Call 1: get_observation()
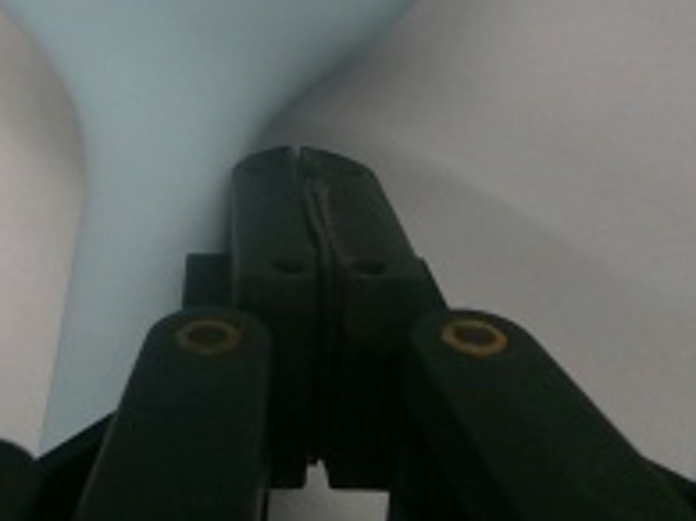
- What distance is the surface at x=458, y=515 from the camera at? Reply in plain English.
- 0.069 meters or so.
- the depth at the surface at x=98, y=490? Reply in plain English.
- Depth: 0.054 meters.
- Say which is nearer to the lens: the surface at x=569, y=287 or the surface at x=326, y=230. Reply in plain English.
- The surface at x=326, y=230, I think.
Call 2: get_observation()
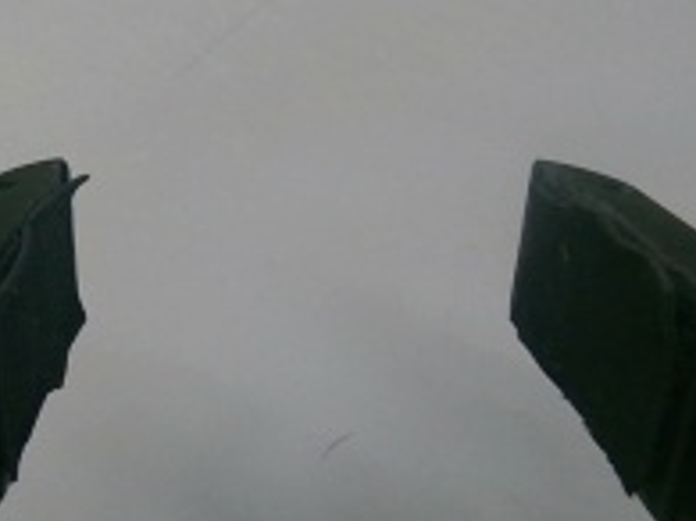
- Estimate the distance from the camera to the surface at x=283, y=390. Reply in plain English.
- Approximately 0.161 meters.
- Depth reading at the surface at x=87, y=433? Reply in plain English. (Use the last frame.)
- 0.153 meters or so.
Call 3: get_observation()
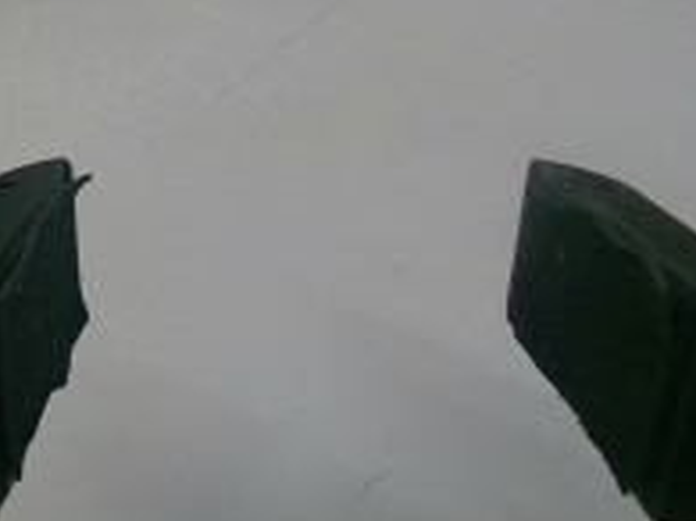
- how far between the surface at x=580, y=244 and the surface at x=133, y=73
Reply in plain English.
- ~0.212 meters
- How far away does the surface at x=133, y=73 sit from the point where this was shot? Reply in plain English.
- Roughly 0.266 meters.
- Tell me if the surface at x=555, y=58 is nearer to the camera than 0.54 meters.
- Yes
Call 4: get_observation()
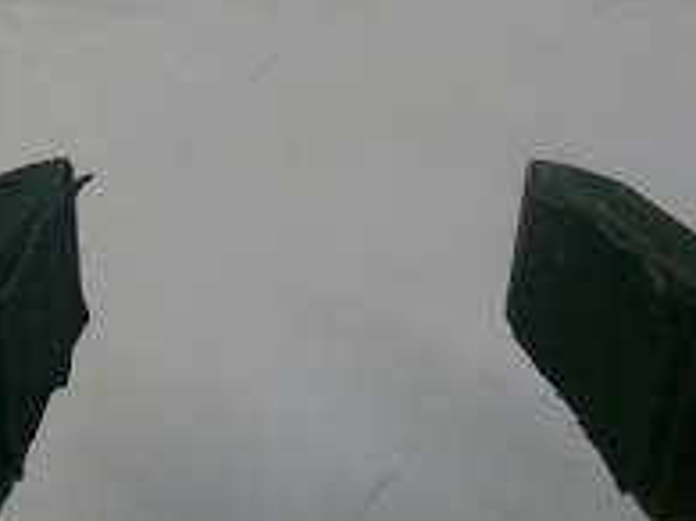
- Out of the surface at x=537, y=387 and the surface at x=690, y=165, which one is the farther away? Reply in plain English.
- The surface at x=690, y=165 is the farther one.
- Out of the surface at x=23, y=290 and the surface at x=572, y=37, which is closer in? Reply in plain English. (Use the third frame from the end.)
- Closer: the surface at x=23, y=290
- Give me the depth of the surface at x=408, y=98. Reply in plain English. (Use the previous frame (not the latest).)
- It's 0.250 meters away.
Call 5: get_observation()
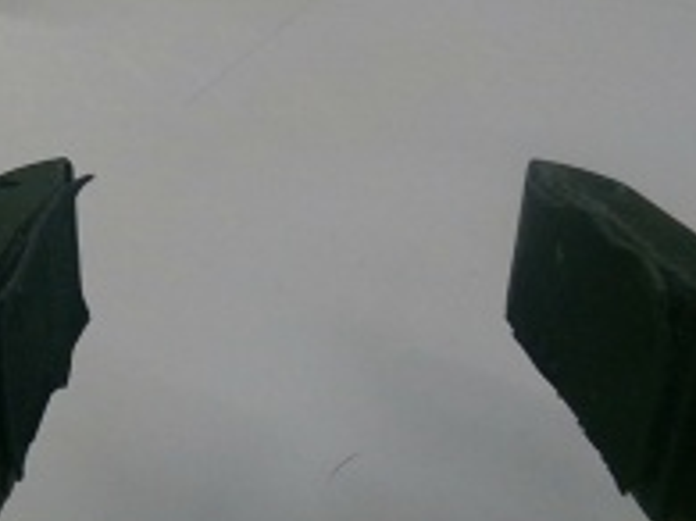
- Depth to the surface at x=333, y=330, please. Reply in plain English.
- The depth is 0.181 meters.
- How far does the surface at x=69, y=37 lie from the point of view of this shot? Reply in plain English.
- Close to 0.298 meters.
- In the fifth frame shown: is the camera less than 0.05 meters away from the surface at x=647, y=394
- No
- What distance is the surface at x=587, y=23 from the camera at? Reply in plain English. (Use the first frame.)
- 0.130 meters.
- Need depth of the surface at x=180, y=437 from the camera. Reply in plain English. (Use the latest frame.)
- Estimated at 0.159 meters.
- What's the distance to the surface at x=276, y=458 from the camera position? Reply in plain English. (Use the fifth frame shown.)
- 0.157 meters.
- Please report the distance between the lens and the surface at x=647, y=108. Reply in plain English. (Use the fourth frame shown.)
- Approximately 0.248 meters.
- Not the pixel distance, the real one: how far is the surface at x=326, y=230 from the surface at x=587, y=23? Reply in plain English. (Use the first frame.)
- That's roughly 0.069 meters.
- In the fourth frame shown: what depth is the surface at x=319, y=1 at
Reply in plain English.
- Approximately 0.309 meters.
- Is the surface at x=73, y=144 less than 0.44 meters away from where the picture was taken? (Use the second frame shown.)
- Yes
